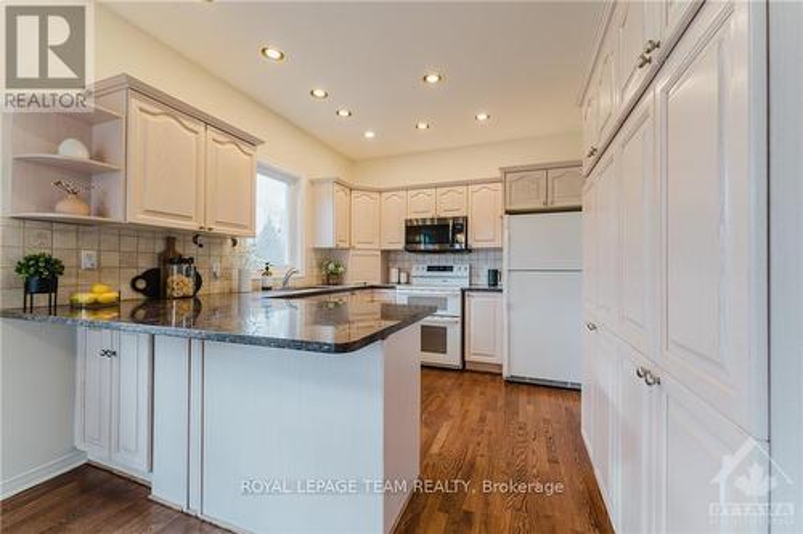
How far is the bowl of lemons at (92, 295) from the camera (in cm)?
178.3
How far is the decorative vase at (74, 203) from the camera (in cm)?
175.3
